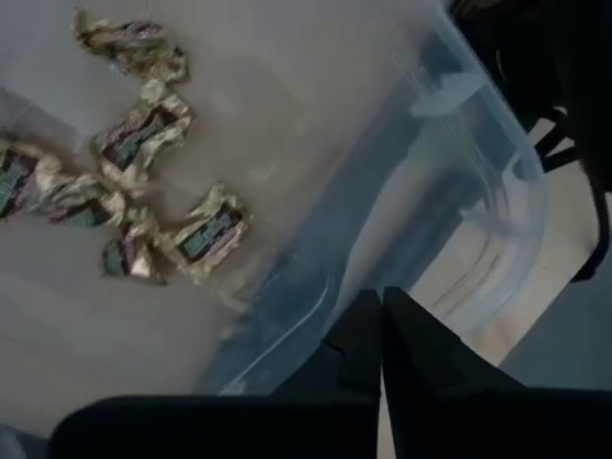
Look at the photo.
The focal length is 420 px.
the small gold foil-wrapped candy at column 199, row 240 depth (from camera) (inches) ... 9
the gold wrapper at column 152, row 131 depth (from camera) (inches) ... 9
length estimate for the small gold foil-wrapped candy at column 199, row 240 (inches) ... 2
